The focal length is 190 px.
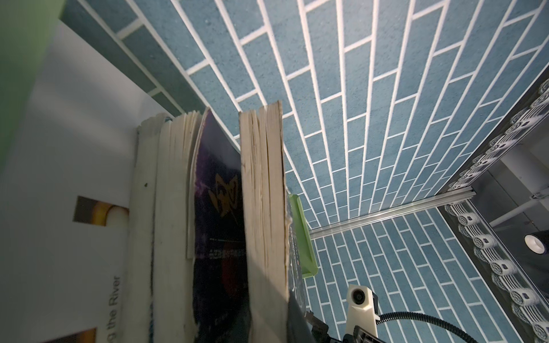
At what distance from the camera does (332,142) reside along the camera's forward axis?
40.9 centimetres

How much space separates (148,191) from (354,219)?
0.859m

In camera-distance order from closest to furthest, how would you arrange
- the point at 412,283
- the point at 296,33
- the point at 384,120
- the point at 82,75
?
the point at 82,75 → the point at 296,33 → the point at 384,120 → the point at 412,283

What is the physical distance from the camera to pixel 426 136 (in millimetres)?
431

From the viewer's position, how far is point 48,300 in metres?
0.069

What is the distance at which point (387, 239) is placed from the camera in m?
0.771

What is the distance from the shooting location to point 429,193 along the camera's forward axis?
28.33 inches

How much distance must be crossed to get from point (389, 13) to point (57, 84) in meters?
0.320

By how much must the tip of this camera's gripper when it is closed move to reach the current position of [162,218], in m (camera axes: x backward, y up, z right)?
(-0.003, 0.036, -0.052)

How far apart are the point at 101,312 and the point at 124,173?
0.064 metres

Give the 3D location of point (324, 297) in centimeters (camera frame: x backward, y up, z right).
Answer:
(-77.0, -41.0, 23.3)

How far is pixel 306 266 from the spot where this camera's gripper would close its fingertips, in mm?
406

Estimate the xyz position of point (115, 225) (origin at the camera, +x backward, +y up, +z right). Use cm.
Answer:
(-9.8, -1.8, -7.7)

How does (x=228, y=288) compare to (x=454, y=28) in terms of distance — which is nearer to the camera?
(x=228, y=288)

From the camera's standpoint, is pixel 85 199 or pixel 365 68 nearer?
pixel 85 199

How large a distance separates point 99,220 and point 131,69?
0.235m

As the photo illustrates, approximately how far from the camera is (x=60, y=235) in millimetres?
77

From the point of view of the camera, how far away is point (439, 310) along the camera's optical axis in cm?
63.1

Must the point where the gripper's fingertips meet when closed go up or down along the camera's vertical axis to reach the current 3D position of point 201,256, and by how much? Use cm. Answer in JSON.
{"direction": "up", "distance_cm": 1.9}

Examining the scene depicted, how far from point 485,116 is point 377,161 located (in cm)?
21.1

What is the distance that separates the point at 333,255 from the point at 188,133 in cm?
84.4

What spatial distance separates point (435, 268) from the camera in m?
0.679

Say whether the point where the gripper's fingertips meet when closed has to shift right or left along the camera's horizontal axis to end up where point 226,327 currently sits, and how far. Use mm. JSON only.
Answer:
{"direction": "left", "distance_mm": 21}

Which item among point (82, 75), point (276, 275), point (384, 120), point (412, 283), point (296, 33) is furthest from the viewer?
point (412, 283)

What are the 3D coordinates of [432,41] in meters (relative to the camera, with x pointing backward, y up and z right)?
(-0.264, 0.188, 0.226)

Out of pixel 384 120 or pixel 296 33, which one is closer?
pixel 296 33

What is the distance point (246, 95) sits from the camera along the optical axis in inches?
11.54
